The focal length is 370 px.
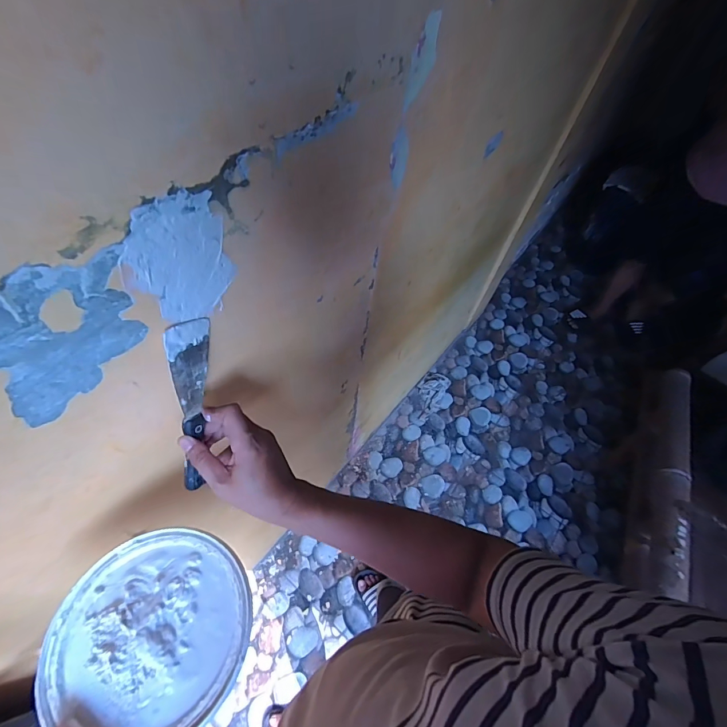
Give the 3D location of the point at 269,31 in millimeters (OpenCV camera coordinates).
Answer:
(-63, -223, 249)

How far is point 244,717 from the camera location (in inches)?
44.46

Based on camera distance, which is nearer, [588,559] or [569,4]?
[569,4]

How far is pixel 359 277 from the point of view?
22.53 inches

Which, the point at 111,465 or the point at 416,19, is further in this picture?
the point at 111,465

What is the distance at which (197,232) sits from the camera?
0.30m

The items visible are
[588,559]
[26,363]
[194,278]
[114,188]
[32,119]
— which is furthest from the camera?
[588,559]

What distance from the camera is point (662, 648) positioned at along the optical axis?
0.691 feet

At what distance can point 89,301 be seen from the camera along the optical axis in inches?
10.44

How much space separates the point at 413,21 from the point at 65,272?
1.230 ft

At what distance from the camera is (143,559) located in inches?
15.37

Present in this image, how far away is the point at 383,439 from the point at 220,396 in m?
1.20

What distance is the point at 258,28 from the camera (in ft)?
0.79

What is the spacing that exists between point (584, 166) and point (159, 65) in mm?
2813

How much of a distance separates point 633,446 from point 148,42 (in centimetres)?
160.3

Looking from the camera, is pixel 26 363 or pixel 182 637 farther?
pixel 182 637

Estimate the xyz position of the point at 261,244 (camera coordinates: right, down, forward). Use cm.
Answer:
(-10.1, -11.8, 36.7)

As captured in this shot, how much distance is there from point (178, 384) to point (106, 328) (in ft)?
0.29

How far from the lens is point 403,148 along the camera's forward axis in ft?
1.52

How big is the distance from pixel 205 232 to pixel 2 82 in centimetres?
14.2

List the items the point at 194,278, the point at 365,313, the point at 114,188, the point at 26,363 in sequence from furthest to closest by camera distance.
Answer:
the point at 365,313 → the point at 194,278 → the point at 26,363 → the point at 114,188

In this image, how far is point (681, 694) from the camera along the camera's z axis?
0.620 feet

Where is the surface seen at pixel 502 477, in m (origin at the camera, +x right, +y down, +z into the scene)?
(0.580, 0.477, 1.543)
